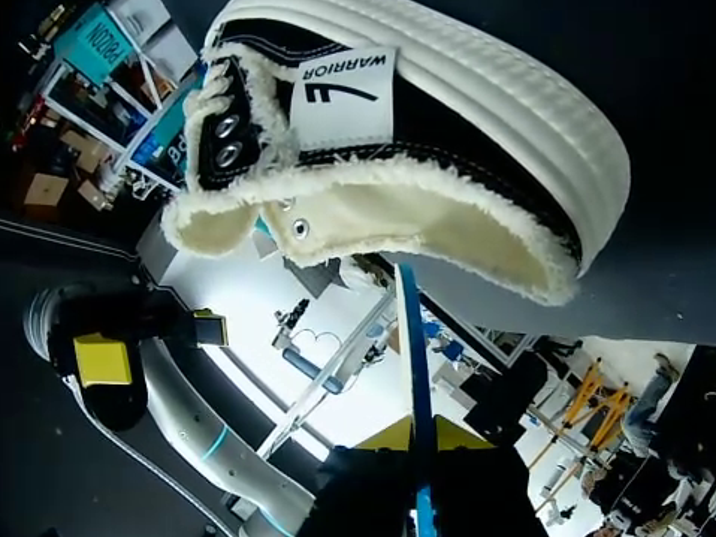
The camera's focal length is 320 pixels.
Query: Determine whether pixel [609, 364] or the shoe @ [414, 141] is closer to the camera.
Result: The shoe @ [414, 141]
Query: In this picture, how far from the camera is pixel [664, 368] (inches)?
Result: About 44.9 inches
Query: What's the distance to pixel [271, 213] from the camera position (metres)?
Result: About 0.170 metres
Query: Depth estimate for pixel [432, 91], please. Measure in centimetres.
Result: About 8.0 centimetres
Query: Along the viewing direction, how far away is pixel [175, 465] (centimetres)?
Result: About 216.8 centimetres
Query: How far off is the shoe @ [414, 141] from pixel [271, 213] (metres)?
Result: About 0.109 metres
